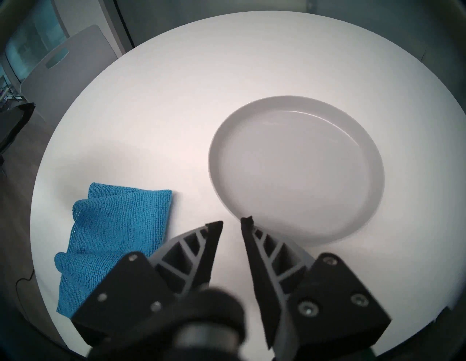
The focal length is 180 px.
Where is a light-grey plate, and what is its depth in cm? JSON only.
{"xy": [295, 167], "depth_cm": 19.4}
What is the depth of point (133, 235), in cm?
16.1
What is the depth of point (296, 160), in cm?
19.9
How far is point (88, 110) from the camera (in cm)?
29.6
